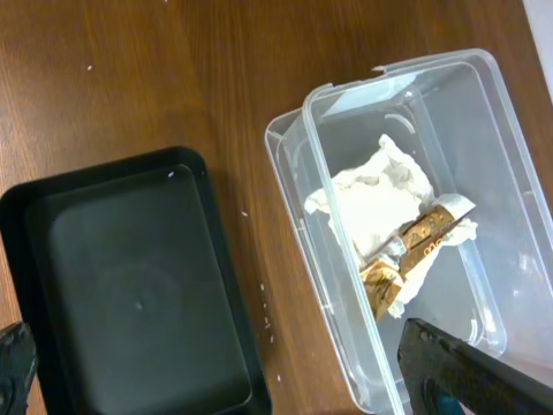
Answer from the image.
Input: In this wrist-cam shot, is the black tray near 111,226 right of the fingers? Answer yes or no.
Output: no
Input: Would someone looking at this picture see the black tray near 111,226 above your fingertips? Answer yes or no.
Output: yes
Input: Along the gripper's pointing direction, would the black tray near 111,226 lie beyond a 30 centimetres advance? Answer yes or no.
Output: no
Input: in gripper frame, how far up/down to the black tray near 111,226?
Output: 10.5 centimetres down
